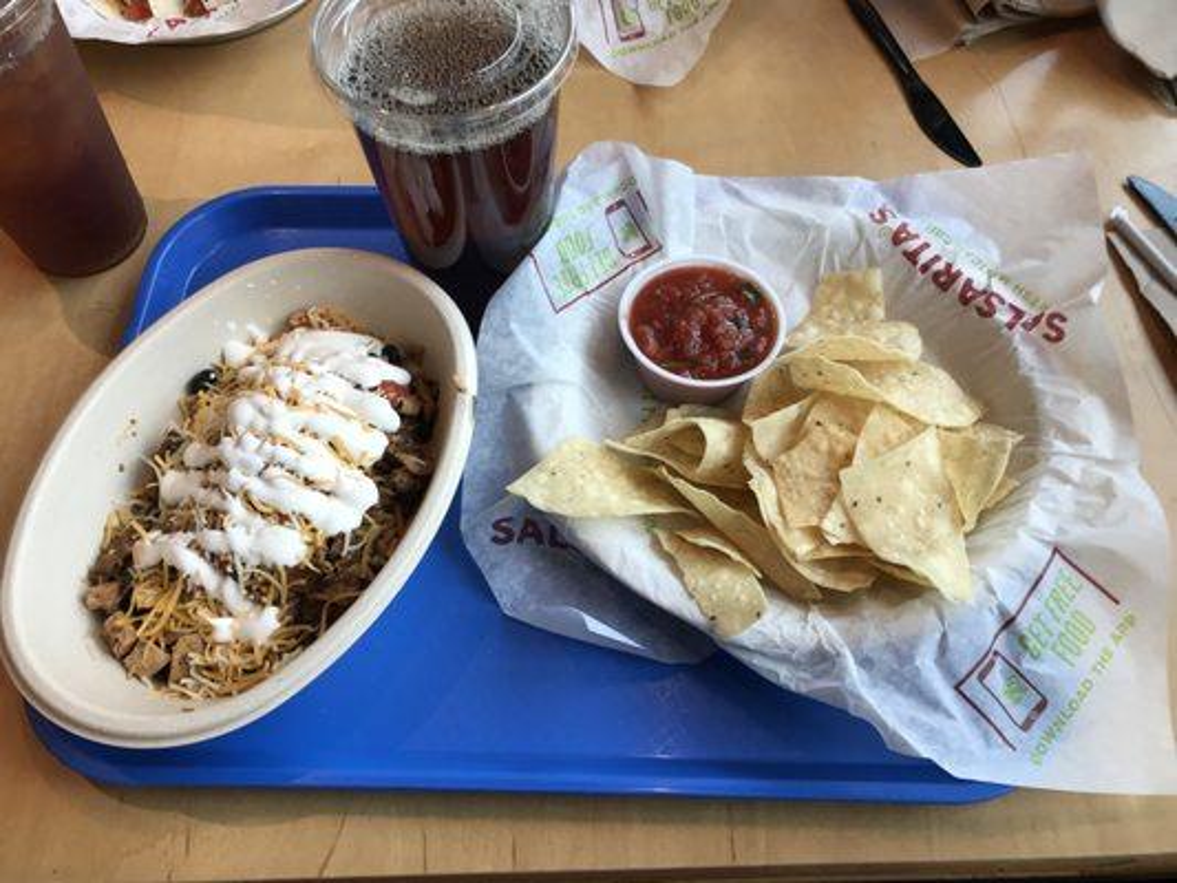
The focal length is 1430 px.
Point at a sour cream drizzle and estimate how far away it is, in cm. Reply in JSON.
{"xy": [279, 464], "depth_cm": 53.5}
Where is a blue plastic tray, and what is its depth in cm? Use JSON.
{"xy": [482, 658], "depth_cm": 56.2}
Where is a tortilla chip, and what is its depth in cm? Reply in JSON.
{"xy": [893, 387], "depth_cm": 59.5}
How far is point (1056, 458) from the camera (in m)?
0.582
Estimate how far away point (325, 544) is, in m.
0.540
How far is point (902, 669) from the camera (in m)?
0.534
